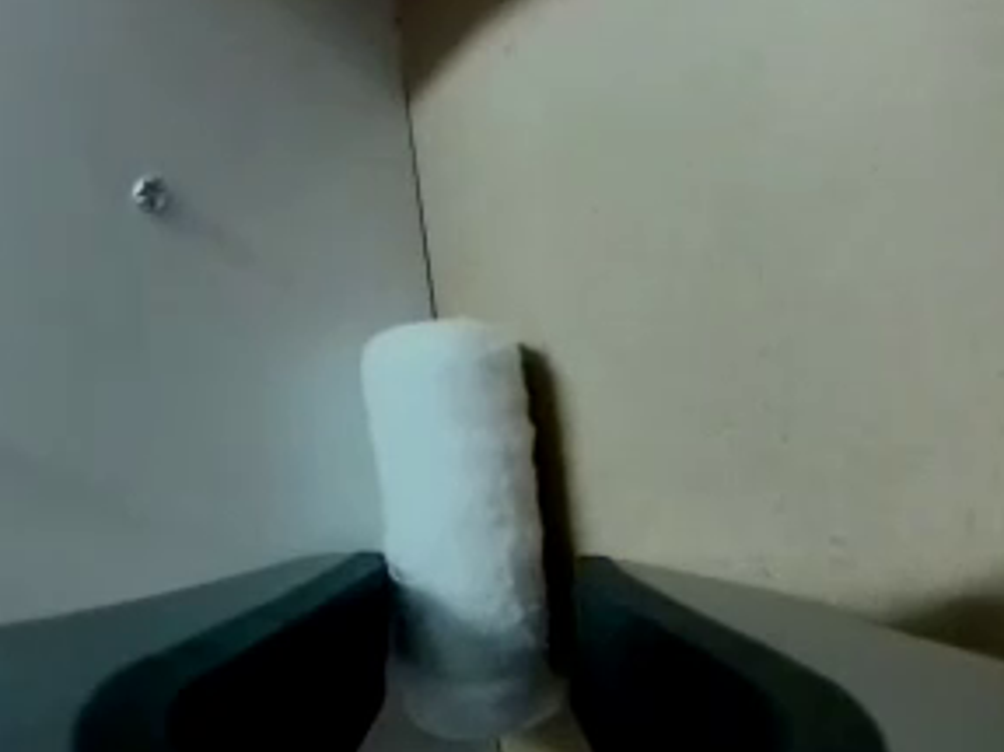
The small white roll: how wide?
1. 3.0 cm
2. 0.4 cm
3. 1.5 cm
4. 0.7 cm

1

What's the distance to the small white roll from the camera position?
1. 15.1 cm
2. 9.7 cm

2

